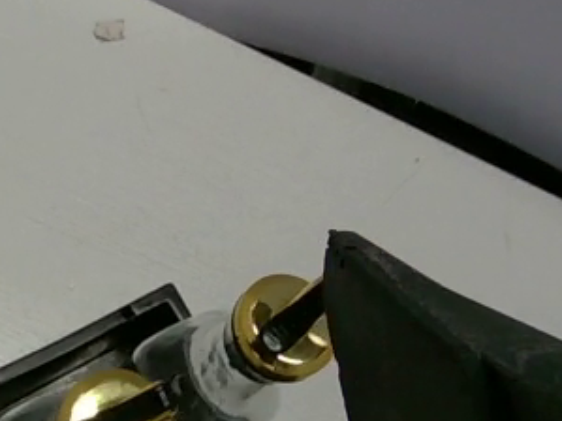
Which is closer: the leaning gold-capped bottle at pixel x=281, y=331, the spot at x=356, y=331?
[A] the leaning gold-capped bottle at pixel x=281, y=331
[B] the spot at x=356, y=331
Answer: B
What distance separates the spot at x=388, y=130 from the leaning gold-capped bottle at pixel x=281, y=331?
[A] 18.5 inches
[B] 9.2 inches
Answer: A
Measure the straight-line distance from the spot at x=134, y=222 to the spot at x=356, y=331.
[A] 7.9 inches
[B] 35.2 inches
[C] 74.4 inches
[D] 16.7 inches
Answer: D
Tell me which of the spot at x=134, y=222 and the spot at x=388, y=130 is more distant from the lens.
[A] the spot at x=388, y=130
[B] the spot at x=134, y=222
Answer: A
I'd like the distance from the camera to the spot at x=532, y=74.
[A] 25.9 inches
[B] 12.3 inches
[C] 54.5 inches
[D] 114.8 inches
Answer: A
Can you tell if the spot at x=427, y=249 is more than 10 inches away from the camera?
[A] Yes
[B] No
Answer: A
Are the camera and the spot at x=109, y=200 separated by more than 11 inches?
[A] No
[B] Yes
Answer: B
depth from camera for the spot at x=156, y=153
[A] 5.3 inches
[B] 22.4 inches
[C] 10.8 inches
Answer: B
